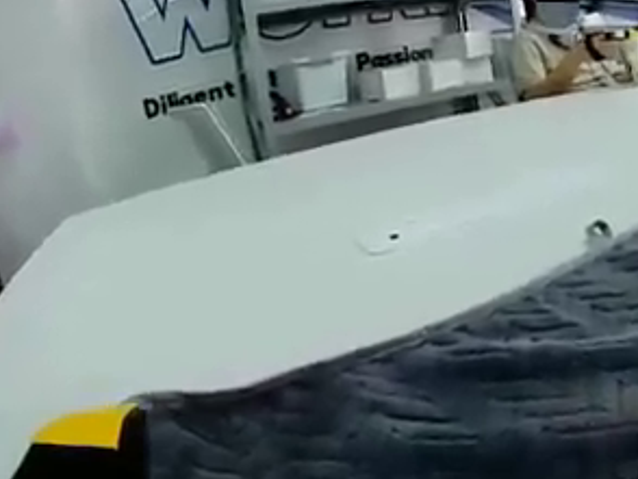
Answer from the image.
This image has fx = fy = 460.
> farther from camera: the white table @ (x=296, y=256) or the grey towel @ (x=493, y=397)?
the white table
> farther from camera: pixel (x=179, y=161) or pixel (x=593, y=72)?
pixel (x=179, y=161)
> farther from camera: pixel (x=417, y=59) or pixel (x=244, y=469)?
pixel (x=417, y=59)
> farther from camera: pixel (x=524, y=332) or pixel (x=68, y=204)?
pixel (x=68, y=204)
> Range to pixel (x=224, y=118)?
roughly 2.75 m
